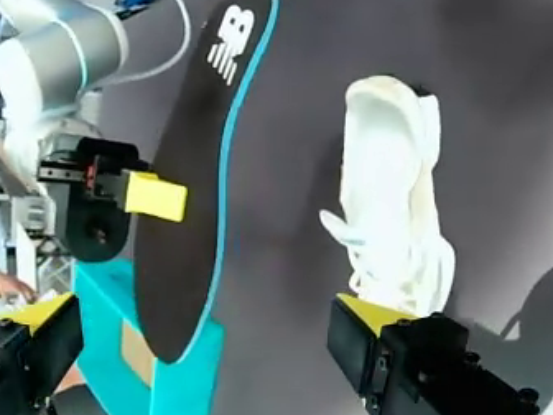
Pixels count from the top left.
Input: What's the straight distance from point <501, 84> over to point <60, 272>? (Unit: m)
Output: 3.656m
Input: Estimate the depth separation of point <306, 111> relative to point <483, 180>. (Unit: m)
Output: 0.141m
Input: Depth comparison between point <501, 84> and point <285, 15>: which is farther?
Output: Point <285, 15>
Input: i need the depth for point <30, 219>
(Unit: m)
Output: 2.101m
